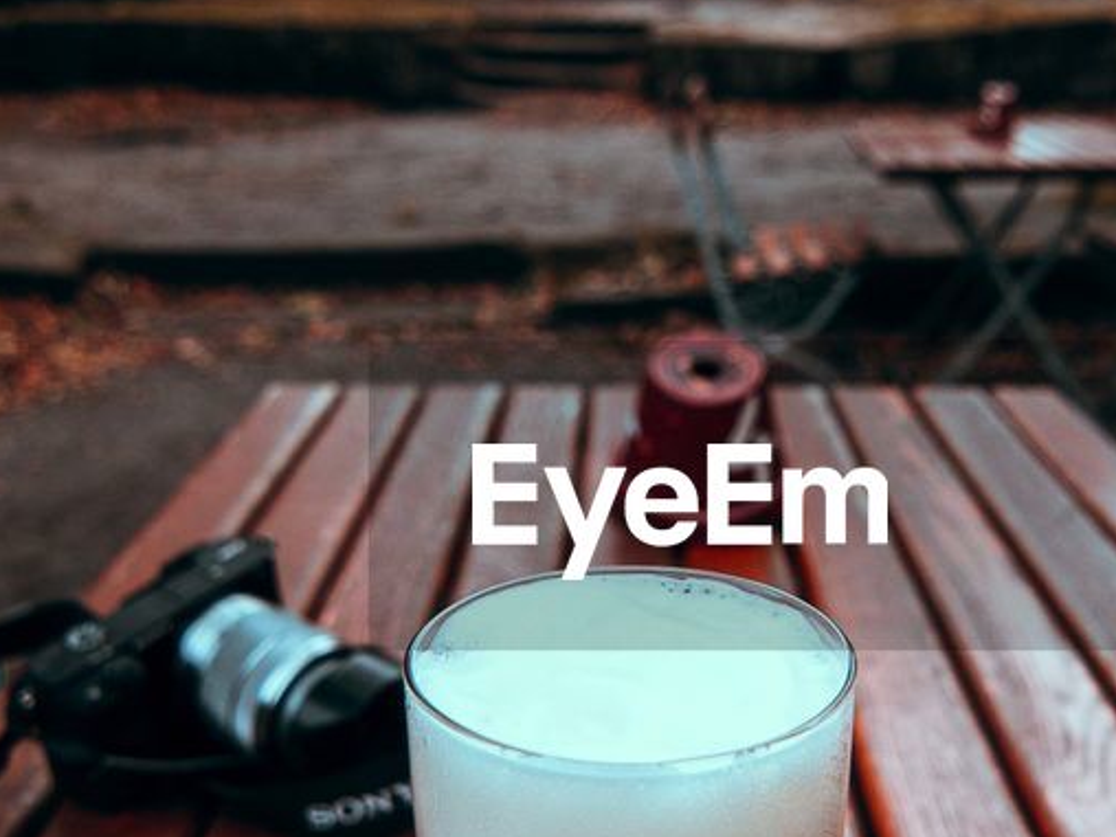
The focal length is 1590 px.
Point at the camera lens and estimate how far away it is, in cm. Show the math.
Location: (280, 682)
Edges: (181, 635), (361, 717)
Apparent size = sqrt((361 - 181)^2 + (717 - 635)^2) = 198 px
True size ≈ 6.2 cm
Distance from the camera = focal length * true size / apparent size = 1590 * 6.2 / 198 = 49.8 cm
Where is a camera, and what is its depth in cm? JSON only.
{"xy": [194, 704], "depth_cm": 52.1}
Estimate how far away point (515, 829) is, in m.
0.278
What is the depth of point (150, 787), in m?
0.519
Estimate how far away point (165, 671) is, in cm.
52.2
